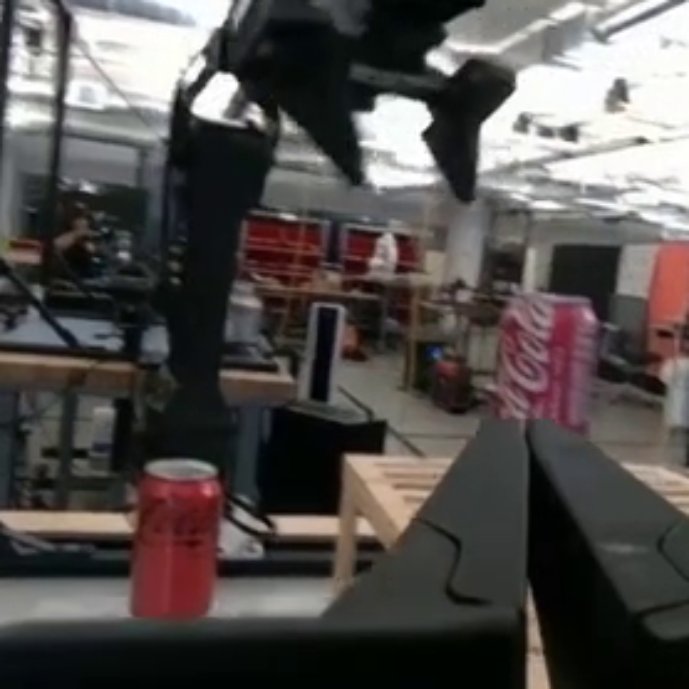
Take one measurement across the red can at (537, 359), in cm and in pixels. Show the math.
Real span ≈ 6.3 cm
Opposite edges: (498, 354), (593, 366)
Span in the image = √((593 − 498)² + (366 − 354)²) = 96 px
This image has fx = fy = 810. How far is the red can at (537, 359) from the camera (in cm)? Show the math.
Depth = focal length × real span ÷ span in the image = 810 × 6.3 ÷ 96 = 53.2 cm
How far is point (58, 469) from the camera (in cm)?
313.0
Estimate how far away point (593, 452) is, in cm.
9.2
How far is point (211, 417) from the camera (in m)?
0.704
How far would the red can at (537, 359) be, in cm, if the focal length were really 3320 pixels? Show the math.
Depth = focal length × real span ÷ span in the image = 3320 × 6.3 ÷ 96 = 217.9 cm
